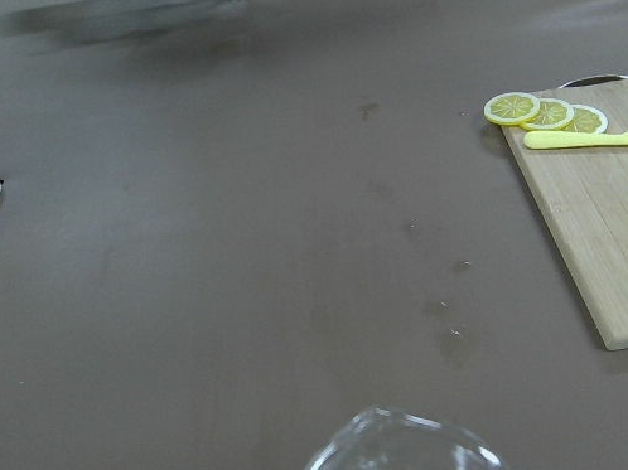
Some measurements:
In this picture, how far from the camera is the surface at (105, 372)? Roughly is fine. 49cm
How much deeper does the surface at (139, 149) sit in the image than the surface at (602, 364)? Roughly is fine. 29cm
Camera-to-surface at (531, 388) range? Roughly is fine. 42cm
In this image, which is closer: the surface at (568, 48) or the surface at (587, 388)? the surface at (587, 388)
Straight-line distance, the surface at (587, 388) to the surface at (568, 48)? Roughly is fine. 49cm
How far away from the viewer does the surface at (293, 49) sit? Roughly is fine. 83cm
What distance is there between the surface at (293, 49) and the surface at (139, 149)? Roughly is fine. 26cm
